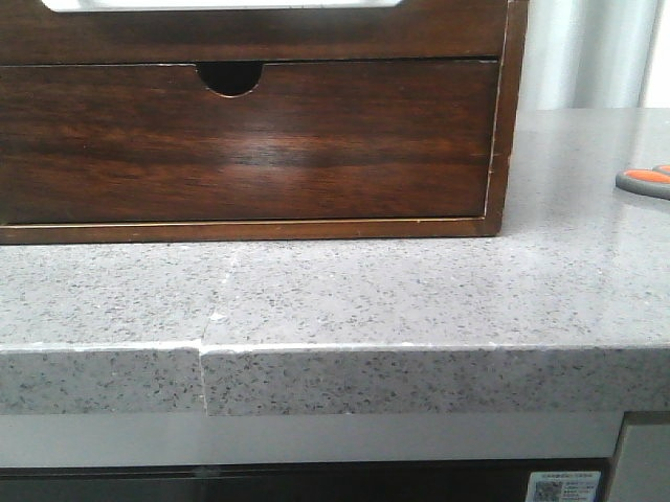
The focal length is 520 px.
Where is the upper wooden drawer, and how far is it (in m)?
(31, 33), 0.299 m
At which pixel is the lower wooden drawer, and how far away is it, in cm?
(150, 142), 32.2 cm
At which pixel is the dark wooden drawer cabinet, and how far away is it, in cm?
(403, 119), 31.9 cm
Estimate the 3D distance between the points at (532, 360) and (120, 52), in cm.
28.2
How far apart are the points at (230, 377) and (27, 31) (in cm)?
23.3
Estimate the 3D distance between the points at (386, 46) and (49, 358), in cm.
24.5
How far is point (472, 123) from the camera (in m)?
0.321
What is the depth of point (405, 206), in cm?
34.0
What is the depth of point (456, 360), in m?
0.239
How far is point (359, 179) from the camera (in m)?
0.334
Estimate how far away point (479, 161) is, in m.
0.329
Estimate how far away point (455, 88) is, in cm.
31.3
